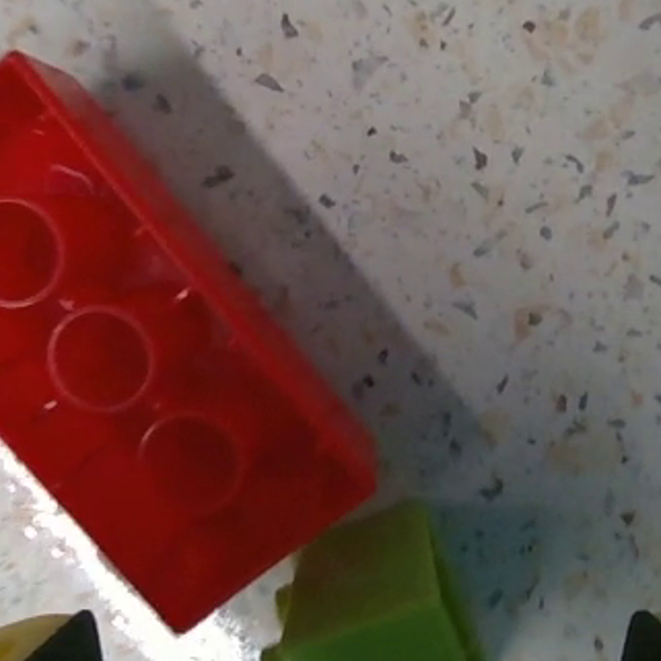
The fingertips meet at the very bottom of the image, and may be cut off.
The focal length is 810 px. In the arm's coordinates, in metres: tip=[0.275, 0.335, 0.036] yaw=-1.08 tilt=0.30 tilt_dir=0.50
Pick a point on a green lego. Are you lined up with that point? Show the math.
Green lego: pixel (379, 659)
Spot straight below the gripper: (360, 653)
Gap right in the picture ~ 0.002 m
Gap up in the picture ~ 0.001 m
Picture right, in the arm's axes = (cos(yaw), sin(yaw)) = (cos(-1.08), sin(-1.08)) = (0.471, -0.882)
Picture up, in the arm's axes = (-sin(yaw), cos(yaw)) = (0.882, 0.471)
Move = gap right * picture right + gap up * picture up = 0.002 * (0.471, -0.882) + 0.001 * (0.882, 0.471) = (0.002, -0.001) m
New position = tip + move = (0.275, 0.335) + (0.002, -0.001) = (0.277, 0.334) m
Length of the move = sqrt(0.002**2 + (-0.001)**2) = 0.002 m
Lined up (within 0.02 m)? 0.002 < 0.02, so yes
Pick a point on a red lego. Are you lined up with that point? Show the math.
Red lego: pixel (19, 237)
Spot straight below the gripper: (360, 653)
Gap right in the picture ~ -0.039 m
Gap up in the picture ~ 0.048 m
Picture right, in the arm's axes = (cos(yaw), sin(yaw)) = (cos(-1.08), sin(-1.08)) = (0.471, -0.882)
Picture up, in the arm's axes = (-sin(yaw), cos(yaw)) = (0.882, 0.471)
Move = gap right * picture right + gap up * picture up = -0.039 * (0.471, -0.882) + 0.048 * (0.882, 0.471) = (0.024, 0.057) m
New position = tip + move = (0.275, 0.335) + (0.024, 0.057) = (0.299, 0.392) m
Length of the move = sqrt(0.024**2 + 0.057**2) = 0.062 m
Lined up (within 0.02 m)? 0.062 >= 0.02, so no
